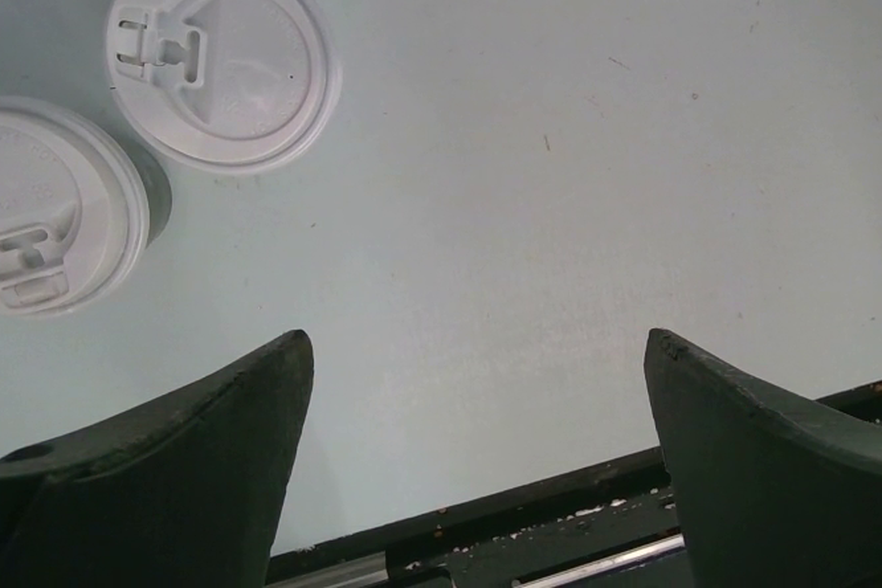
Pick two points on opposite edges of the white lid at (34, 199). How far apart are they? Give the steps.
True size ≈ 8.5 cm
Edge pixels: (34, 101), (34, 315)
Apparent size = 315 - 101 = 214 px
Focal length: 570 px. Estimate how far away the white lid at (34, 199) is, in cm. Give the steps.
Distance from the camera = focal length * true size / apparent size = 570 * 8.5 / 214 = 22.6 cm
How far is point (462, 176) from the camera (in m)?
0.35
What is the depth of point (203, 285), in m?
0.34
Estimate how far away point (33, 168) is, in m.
0.22
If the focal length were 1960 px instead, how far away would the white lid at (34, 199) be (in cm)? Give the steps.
Distance from the camera = focal length * true size / apparent size = 1960 * 8.5 / 214 = 77.9 cm
